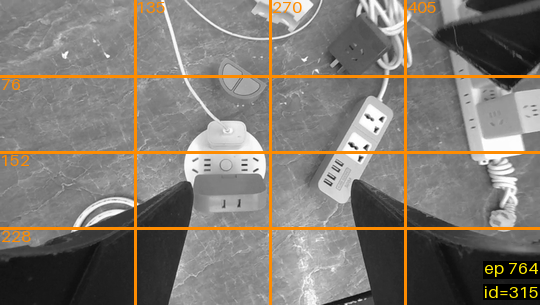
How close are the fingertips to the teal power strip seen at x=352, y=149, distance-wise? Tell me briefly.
Estimated at 25.3 centimetres.

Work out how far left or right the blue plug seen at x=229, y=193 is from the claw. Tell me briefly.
3.5 centimetres to the left or so.

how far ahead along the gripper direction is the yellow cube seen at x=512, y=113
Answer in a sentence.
The yellow cube seen at x=512, y=113 is 20.3 centimetres ahead.

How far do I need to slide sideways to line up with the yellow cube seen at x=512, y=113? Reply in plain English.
Roughly 33.7 centimetres to the right for the yellow cube seen at x=512, y=113.

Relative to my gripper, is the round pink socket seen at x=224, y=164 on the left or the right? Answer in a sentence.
I'm going with left.

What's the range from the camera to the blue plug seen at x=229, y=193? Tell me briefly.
22.8 centimetres or so.

